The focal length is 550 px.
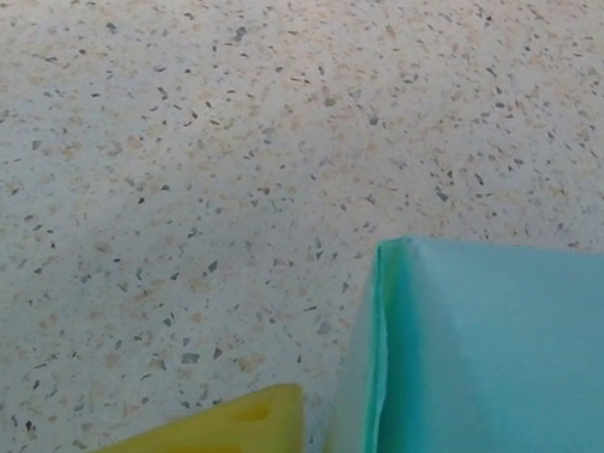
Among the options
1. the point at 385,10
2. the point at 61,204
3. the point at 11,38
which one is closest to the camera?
the point at 61,204

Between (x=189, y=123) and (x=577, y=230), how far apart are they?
14.1cm

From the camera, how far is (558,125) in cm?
20.4

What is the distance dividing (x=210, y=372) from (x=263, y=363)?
0.01m

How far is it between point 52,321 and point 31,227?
0.102ft

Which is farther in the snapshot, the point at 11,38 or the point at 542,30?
the point at 542,30

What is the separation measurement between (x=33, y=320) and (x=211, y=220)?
0.06 m

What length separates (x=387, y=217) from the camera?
7.22 inches

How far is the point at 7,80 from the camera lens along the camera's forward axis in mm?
191

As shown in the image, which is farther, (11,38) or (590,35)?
(590,35)

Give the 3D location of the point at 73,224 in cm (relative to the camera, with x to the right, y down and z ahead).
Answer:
(-7.1, -0.1, 17.3)

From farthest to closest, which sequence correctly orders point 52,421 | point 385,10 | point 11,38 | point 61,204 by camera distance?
point 385,10 → point 11,38 → point 61,204 → point 52,421

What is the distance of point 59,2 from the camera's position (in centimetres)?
20.5

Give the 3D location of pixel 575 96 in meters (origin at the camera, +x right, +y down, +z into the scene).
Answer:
(0.109, -0.052, 0.210)

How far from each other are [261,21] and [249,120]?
4.5cm

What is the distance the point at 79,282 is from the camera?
0.17 metres

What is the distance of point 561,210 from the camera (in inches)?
7.49

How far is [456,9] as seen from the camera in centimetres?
22.2

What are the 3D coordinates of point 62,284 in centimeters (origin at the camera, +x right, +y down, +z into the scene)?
(-7.1, 1.7, 16.6)

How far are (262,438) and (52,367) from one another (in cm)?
10.7

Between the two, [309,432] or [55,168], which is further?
[55,168]

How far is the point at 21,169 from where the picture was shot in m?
0.18

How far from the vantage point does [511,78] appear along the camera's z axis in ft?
0.69
